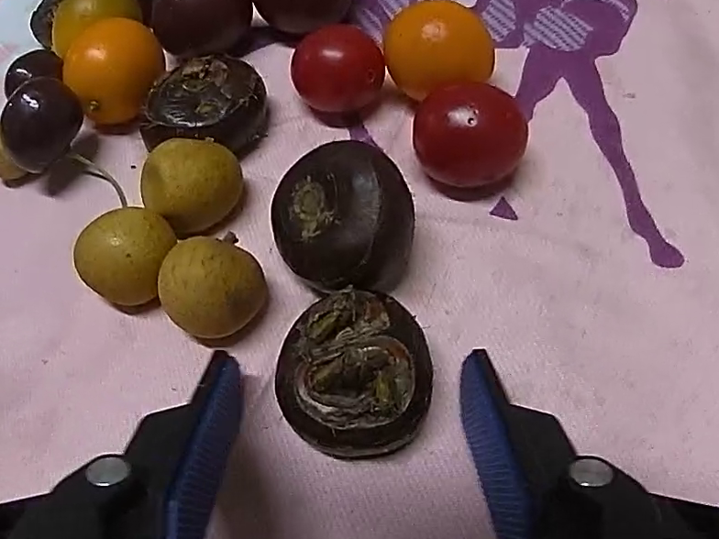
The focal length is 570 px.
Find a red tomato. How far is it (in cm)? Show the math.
Position in the image: (468, 125)
Endpoints: (413, 135), (527, 135)
Apparent span = 527 - 413 = 114 px
True span ~ 3.1 cm
Depth = focal length * true span / apparent span = 570 * 3.1 / 114 = 15.5 cm
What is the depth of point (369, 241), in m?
0.128
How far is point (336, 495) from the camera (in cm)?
11.1
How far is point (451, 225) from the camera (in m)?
0.153
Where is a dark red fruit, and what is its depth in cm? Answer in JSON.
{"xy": [39, 121], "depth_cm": 15.3}
